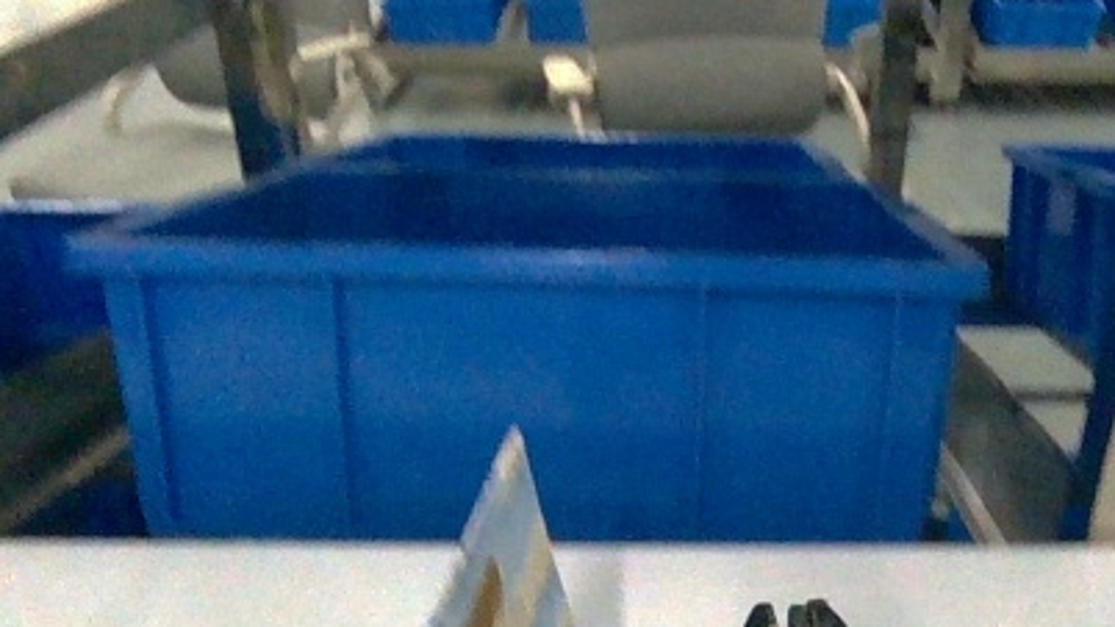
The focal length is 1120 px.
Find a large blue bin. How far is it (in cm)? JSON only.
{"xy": [711, 353], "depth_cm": 57.9}
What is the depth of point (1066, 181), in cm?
103.1
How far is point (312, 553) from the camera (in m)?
0.533
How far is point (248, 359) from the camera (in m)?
0.580
